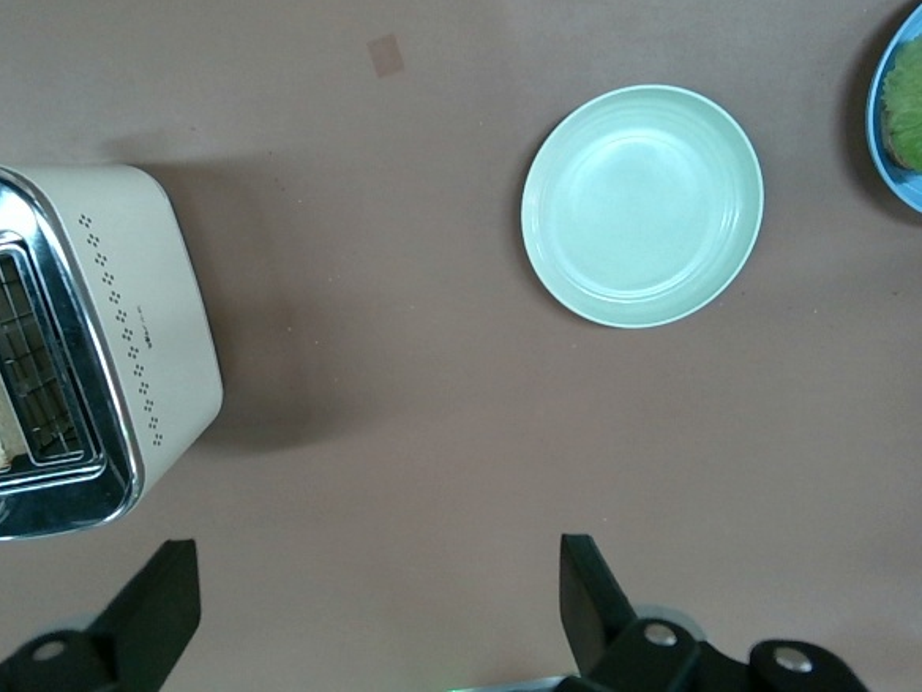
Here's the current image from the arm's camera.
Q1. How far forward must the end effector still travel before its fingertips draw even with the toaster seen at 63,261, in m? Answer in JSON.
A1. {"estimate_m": 0.217}

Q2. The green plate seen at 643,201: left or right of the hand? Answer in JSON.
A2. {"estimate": "right"}

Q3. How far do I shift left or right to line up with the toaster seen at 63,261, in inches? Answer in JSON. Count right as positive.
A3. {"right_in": -8.3}

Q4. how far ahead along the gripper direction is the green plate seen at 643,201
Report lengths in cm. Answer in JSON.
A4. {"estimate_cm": 36.8}

